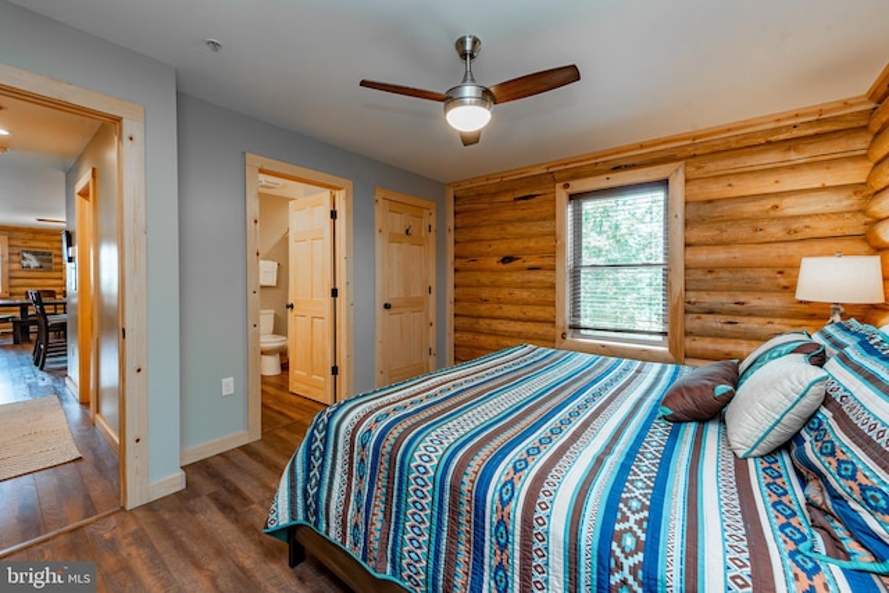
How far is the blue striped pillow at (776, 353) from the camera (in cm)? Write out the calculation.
Edges: (738, 373), (823, 346)
Physical size ≈ 38.0 cm
Apparent size = √((823 - 738)² + (373 - 346)²) = 89 px
Focal length ≈ 380 px
Distance = focal length × physical size / apparent size = 380 × 38.0 / 89 = 162.2 cm
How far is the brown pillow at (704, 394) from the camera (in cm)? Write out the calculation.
Edges: (666, 391), (735, 391)
Physical size ≈ 26.8 cm
Apparent size = 735 - 666 = 69 px
Distance = focal length × physical size / apparent size = 380 × 26.8 / 69 = 147.6 cm
